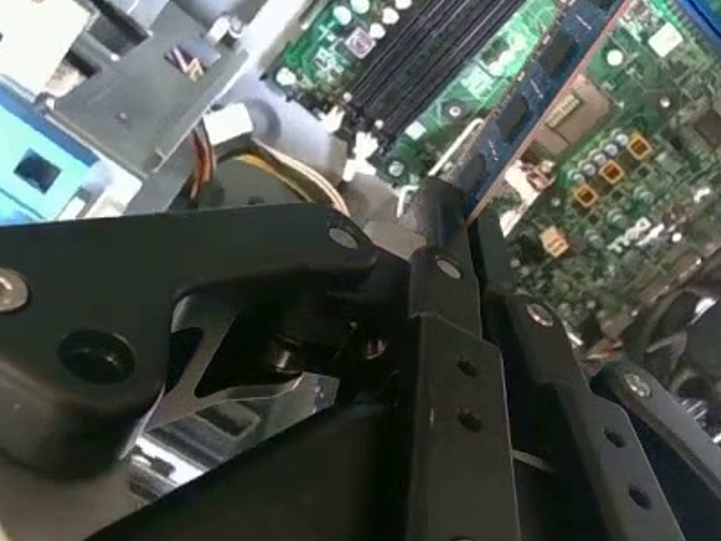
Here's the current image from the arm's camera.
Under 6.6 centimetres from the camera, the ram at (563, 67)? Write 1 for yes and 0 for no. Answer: 0
